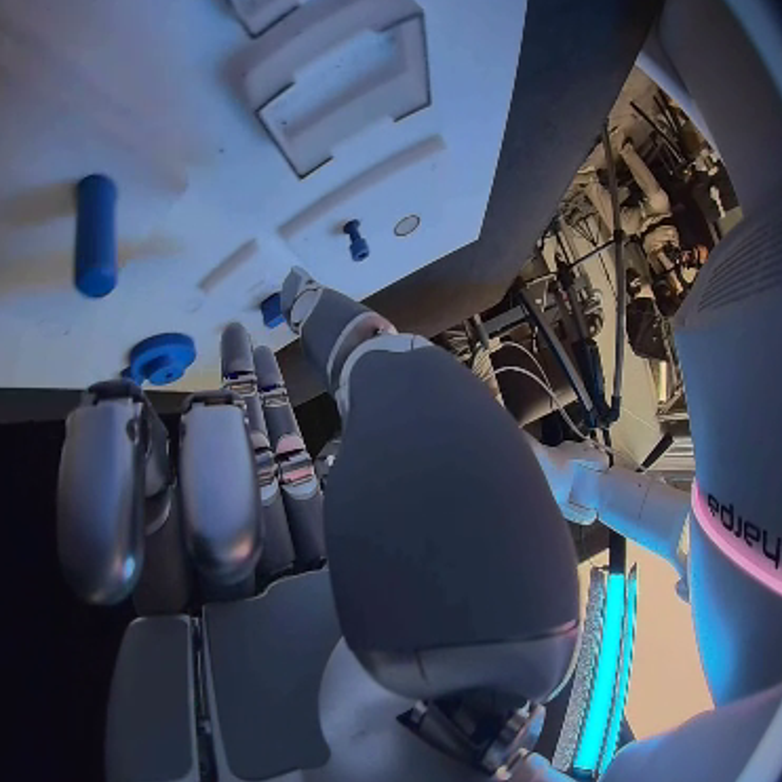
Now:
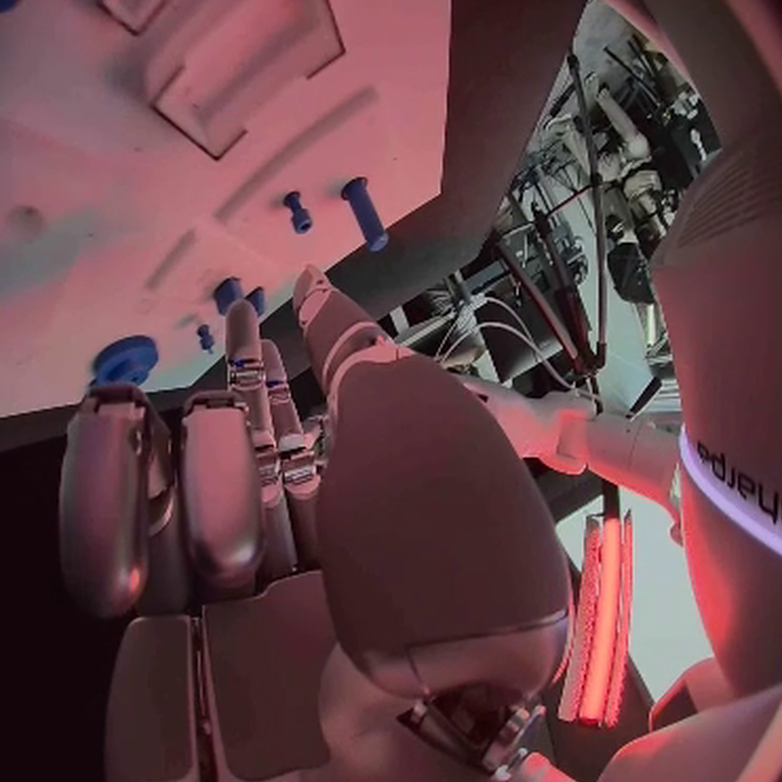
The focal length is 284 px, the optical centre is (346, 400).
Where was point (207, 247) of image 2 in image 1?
[265, 259]
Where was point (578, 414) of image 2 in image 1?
[591, 464]
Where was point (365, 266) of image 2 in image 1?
[399, 297]
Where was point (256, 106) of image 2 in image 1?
[344, 135]
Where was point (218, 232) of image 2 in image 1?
[277, 247]
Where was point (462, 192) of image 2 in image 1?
[498, 238]
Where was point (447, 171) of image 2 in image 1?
[488, 218]
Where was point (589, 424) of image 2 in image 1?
[601, 475]
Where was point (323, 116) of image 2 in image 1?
[393, 155]
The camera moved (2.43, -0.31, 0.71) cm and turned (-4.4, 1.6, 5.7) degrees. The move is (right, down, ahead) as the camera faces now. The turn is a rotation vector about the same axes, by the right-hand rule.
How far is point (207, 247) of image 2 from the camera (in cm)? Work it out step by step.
Same point in image 1: (265, 259)
Lens distortion: too large to triangulate
Estimated depth ≈ 17.0 cm
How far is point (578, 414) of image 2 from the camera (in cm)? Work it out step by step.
Same point in image 1: (591, 464)
Lens distortion: too large to triangulate
Estimated depth ≈ 39.0 cm
